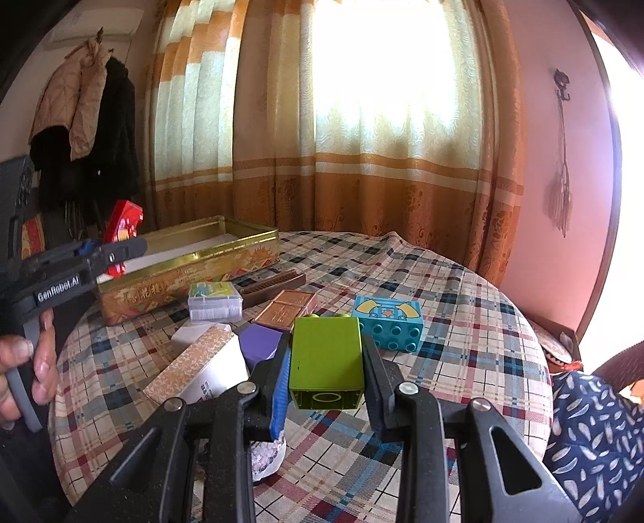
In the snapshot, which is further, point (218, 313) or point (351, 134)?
point (351, 134)

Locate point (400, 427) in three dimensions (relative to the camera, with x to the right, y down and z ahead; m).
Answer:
(0.022, 0.044, 0.061)

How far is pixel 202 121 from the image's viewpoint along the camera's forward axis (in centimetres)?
90.5

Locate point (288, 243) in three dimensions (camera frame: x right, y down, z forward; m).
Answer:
(-0.070, -0.064, 0.471)

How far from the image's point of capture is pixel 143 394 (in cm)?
13.9

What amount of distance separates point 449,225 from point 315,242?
1.402 ft

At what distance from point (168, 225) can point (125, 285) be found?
1.351 m

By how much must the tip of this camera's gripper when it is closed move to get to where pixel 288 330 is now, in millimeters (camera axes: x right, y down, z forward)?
(-32, 10, 80)

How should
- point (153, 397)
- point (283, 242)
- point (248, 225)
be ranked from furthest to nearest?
point (283, 242)
point (248, 225)
point (153, 397)

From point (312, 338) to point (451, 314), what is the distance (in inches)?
8.11

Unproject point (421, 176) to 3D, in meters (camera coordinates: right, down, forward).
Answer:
(0.268, -0.280, 0.609)

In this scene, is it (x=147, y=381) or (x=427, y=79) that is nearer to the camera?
(x=147, y=381)

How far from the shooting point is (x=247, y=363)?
176 mm

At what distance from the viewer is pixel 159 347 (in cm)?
19.5

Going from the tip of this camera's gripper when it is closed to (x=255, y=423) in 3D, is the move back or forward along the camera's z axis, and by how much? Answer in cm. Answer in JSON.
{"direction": "back", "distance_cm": 6.7}

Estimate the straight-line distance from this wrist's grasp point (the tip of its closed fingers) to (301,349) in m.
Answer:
0.028

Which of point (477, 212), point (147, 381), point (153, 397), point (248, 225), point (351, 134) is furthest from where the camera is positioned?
point (351, 134)

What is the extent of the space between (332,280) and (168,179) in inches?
53.97

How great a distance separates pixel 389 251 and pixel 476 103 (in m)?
0.506

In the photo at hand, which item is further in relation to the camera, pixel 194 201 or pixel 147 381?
pixel 194 201

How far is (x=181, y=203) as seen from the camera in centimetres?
116.7

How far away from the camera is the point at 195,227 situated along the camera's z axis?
0.439m

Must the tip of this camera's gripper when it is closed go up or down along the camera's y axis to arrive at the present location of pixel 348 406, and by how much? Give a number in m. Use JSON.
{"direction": "down", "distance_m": 0.024}

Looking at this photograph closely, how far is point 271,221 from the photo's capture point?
2.956ft

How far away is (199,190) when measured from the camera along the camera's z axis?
104.6 cm

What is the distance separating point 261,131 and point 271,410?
35.43 inches

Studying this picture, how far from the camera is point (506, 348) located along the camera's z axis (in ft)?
0.599
